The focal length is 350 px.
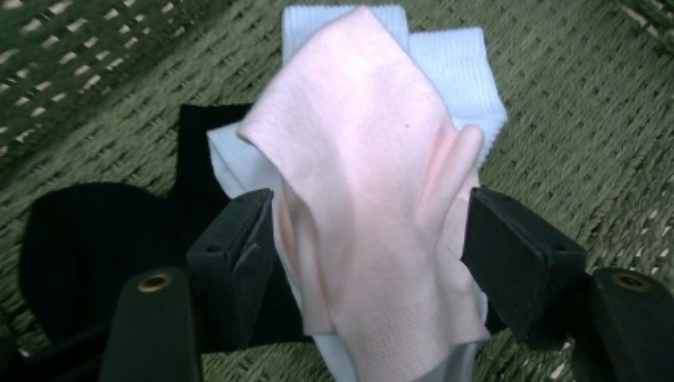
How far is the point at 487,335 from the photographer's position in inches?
4.90

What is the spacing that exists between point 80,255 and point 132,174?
0.045m

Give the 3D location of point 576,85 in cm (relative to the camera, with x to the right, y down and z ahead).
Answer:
(15.1, -6.6, 21.5)

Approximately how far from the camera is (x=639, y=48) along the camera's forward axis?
0.227m

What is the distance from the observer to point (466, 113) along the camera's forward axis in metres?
0.185

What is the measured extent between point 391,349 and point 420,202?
0.051m

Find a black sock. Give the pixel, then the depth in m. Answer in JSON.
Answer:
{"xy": [96, 239], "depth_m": 0.153}

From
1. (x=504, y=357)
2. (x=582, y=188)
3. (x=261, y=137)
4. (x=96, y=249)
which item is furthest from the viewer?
(x=582, y=188)

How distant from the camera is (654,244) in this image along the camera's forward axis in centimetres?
14.9

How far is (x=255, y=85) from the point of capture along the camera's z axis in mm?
190

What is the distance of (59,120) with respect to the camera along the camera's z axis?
0.174 metres

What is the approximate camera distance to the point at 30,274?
0.145 m

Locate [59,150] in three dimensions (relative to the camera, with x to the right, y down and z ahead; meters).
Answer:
(-0.139, -0.020, 0.172)

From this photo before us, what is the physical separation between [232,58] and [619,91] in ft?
0.785

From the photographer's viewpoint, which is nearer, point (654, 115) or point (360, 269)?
point (360, 269)

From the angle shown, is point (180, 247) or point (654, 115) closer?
point (180, 247)

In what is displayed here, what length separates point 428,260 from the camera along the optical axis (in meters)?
0.121

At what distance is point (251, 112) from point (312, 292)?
0.217 ft
